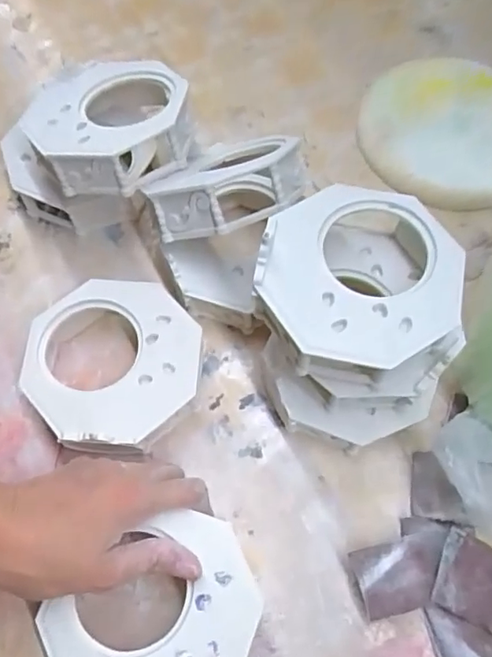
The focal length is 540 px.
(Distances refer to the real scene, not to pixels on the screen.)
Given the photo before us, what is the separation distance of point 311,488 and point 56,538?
16.6 cm

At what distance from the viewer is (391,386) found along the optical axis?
0.320 metres

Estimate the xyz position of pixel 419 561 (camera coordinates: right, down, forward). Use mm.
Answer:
(111, 149, 335)

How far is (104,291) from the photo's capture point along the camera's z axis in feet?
1.284

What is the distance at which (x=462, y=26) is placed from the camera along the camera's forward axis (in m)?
0.568

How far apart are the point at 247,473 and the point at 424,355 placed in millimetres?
144

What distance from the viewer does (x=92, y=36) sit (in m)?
0.552

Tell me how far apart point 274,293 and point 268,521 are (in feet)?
0.512

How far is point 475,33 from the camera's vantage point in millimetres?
568

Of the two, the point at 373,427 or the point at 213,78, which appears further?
the point at 213,78

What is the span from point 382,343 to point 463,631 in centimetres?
18.4

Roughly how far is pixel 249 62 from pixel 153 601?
1.579 feet

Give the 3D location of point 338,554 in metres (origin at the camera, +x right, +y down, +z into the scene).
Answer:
(0.061, 0.148, 0.345)

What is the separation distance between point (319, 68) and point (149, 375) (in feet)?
1.160

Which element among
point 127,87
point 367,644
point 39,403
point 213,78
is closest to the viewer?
point 367,644

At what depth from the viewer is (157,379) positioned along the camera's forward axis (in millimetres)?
366

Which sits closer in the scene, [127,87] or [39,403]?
[39,403]

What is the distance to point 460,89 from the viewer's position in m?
0.495

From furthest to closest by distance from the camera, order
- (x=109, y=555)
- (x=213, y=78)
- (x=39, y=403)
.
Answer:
(x=213, y=78), (x=39, y=403), (x=109, y=555)

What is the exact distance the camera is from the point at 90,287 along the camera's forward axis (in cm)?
39.3

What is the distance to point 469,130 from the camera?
0.478 meters

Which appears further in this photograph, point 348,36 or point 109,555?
point 348,36

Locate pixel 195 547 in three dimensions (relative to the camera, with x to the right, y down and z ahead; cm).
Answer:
(-2.9, 12.7, 31.2)
